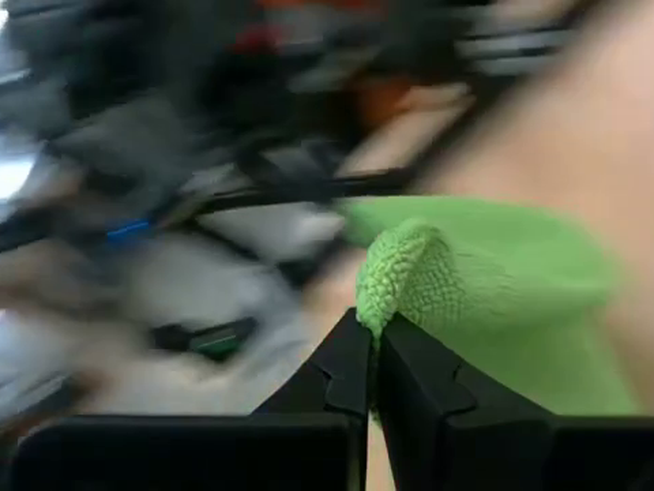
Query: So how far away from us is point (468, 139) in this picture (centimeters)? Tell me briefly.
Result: Point (468, 139) sits 52 cm from the camera.
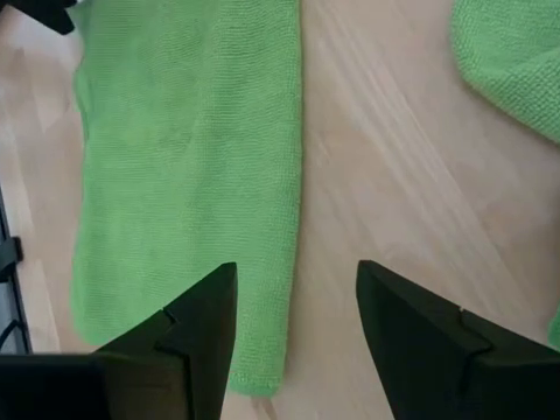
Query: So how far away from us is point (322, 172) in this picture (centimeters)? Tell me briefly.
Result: Point (322, 172) sits 21 cm from the camera.
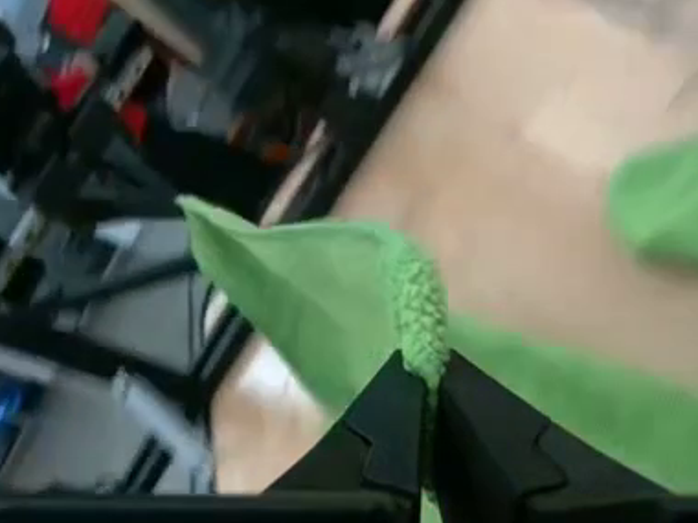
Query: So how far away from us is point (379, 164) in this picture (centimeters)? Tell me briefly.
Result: Point (379, 164) sits 57 cm from the camera.
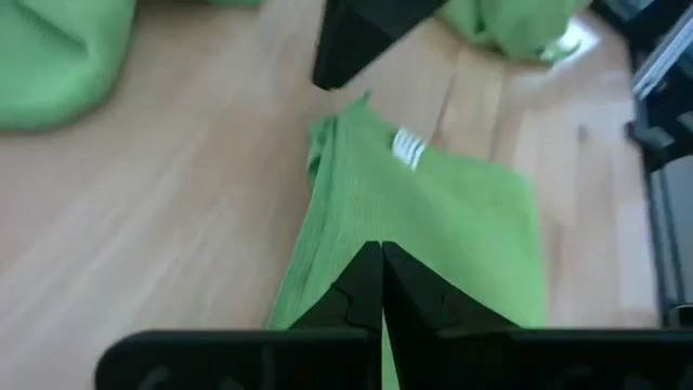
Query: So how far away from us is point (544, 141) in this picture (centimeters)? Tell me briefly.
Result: Point (544, 141) sits 30 cm from the camera.
